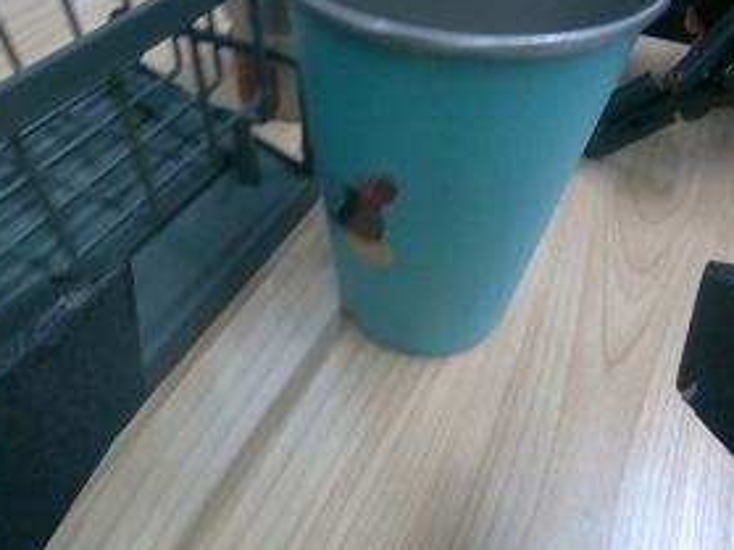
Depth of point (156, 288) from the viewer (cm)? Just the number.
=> 18.1
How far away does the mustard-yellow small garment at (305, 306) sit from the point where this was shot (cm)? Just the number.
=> Not in view.
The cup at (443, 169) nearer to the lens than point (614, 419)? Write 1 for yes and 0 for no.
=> 1
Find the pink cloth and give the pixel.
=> Pink cloth not visible.
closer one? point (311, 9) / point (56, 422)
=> point (56, 422)
